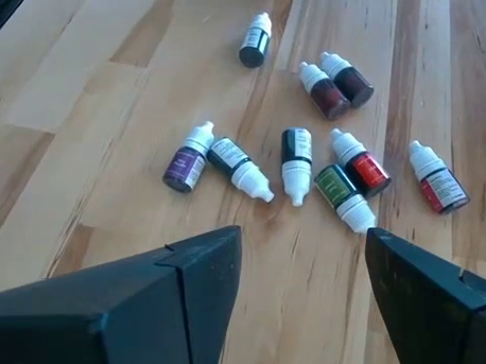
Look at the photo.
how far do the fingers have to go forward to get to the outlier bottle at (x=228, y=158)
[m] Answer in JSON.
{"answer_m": 0.101}
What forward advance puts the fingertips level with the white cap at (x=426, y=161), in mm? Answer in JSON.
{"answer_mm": 103}
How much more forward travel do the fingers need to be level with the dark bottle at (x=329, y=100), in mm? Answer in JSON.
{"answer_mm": 138}
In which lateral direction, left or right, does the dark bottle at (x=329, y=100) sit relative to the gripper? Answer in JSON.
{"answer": "right"}
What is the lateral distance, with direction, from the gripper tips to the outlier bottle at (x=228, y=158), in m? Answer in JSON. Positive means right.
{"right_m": -0.039}
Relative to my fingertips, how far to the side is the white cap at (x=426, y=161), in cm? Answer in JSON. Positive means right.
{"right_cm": 8.0}
